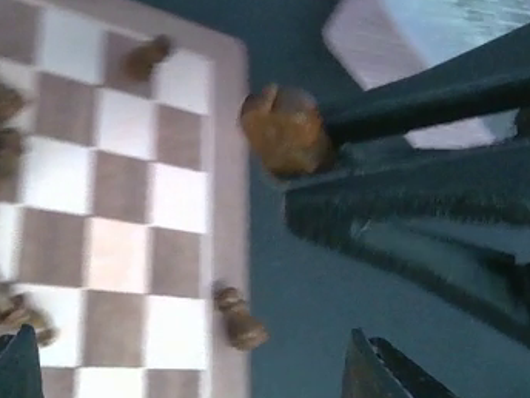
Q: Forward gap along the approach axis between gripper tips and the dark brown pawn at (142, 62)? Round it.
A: About 0.20 m.
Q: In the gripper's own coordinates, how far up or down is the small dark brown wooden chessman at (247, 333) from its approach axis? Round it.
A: Go 0.12 m down.
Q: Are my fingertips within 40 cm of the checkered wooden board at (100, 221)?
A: yes
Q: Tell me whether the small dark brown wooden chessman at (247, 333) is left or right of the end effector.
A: Right, no doubt.
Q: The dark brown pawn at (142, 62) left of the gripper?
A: yes
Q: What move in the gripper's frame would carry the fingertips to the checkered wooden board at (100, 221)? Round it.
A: The gripper should go 0.04 m left, 0.06 m down and 0.15 m forward.
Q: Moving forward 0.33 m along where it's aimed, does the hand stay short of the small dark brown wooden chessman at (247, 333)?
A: no
